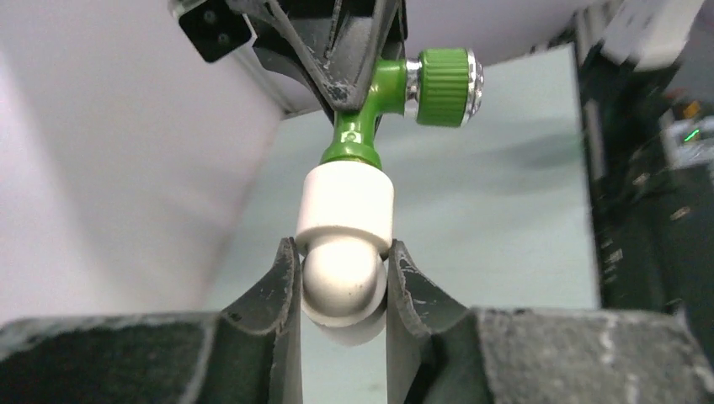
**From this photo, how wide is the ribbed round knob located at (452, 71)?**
3.0 cm

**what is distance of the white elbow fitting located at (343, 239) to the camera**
12.7 cm

